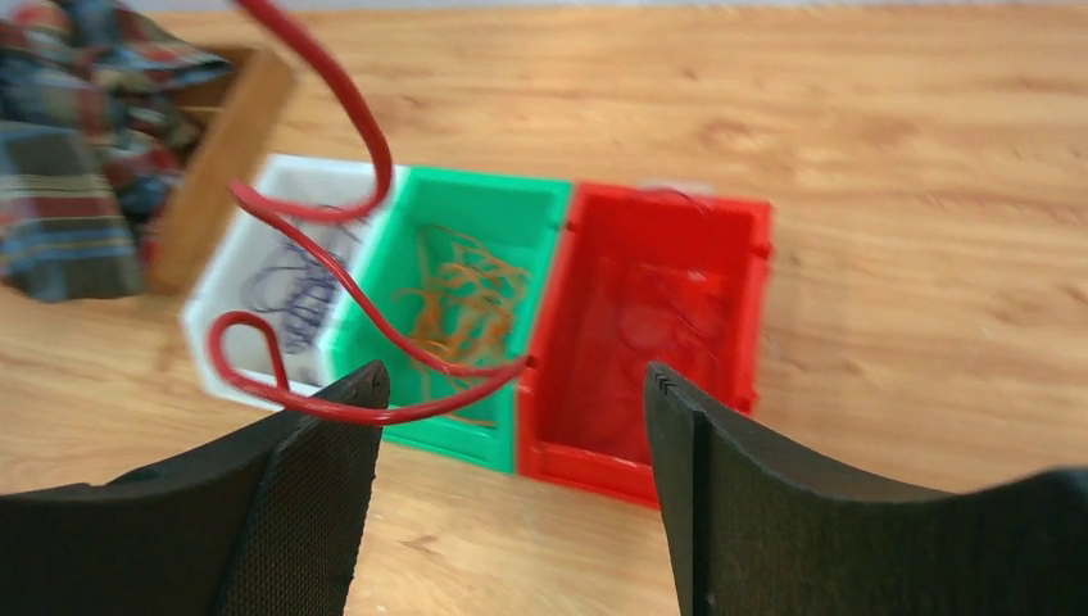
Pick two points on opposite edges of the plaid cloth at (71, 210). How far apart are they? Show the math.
Physical size ≈ 13.4 cm
Opposite edges: (71, 130), (71, 297)
Apparent size = 297 − 130 = 167 px
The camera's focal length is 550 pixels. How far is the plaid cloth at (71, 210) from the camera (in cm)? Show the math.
Distance = focal length × physical size ÷ apparent size = 550 × 13.4 ÷ 167 = 44.1 cm
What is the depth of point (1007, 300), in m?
0.344
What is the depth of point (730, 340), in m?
0.317
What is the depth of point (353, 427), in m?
0.121
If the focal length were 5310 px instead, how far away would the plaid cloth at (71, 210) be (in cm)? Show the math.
Distance = focal length × physical size ÷ apparent size = 5310 × 13.4 ÷ 167 = 426.1 cm
